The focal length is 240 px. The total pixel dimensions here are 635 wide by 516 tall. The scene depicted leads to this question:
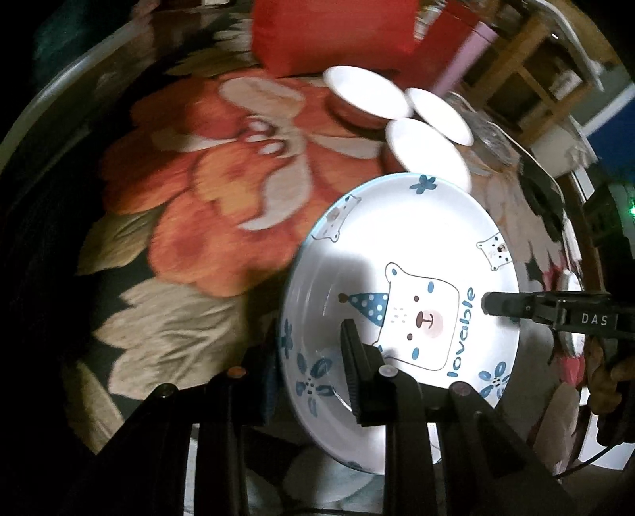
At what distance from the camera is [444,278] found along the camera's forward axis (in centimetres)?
15.8

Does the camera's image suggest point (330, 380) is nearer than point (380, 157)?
Yes

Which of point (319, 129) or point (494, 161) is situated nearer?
point (319, 129)

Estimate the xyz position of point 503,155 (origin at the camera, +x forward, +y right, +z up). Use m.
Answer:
(0.337, 0.364, 0.214)

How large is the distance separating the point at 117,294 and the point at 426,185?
24.1cm

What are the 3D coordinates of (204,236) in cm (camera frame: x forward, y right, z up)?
(18.4, -9.1, 2.4)

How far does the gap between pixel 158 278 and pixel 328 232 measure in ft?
0.45

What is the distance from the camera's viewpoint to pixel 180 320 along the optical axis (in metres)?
0.16

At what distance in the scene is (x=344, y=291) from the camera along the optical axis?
5.37 inches

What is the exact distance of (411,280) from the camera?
5.95 inches

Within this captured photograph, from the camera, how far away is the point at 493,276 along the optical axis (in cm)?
15.8

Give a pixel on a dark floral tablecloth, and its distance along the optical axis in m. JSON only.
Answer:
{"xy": [206, 206], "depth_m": 0.192}

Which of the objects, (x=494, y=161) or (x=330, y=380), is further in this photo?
(x=494, y=161)

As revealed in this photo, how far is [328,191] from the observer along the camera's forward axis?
23.0cm

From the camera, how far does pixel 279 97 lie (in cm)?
25.5

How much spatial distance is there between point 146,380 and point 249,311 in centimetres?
10.4

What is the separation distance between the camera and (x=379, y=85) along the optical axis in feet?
0.85

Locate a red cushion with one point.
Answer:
(333, 35)
